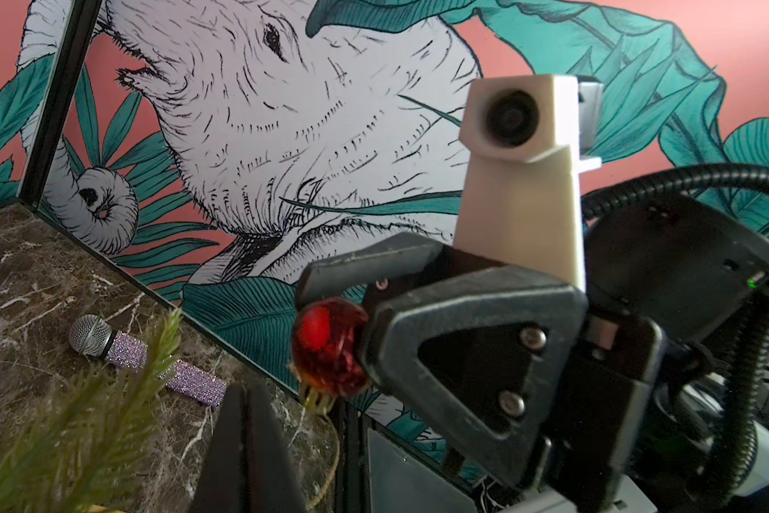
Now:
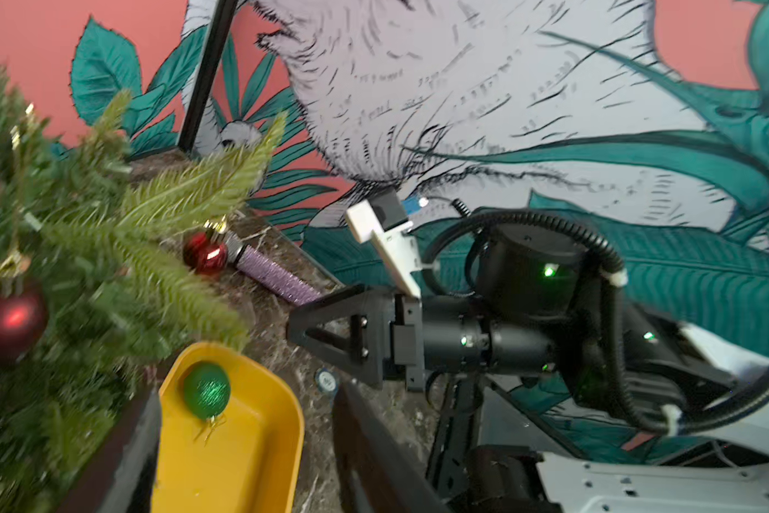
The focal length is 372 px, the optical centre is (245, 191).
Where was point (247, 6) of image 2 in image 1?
[104, 36]
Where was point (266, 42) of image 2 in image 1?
[130, 79]
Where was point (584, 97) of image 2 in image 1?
[436, 157]
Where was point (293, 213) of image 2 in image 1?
[170, 271]
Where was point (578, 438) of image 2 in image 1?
[443, 456]
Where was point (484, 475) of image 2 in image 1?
out of view
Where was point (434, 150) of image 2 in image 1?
[312, 202]
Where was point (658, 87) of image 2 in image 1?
hidden
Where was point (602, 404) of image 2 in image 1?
moved
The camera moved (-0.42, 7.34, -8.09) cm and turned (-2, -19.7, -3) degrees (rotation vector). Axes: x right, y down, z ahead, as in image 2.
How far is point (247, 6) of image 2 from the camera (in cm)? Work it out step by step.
Match in image 1: (104, 36)
Lens distortion: small, but non-square pixels can throw off triangulation
Estimated depth ≈ 77.4 cm
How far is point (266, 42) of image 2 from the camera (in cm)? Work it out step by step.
Match in image 1: (130, 79)
Lens distortion: small, but non-square pixels can throw off triangulation
Estimated depth ≈ 76.9 cm
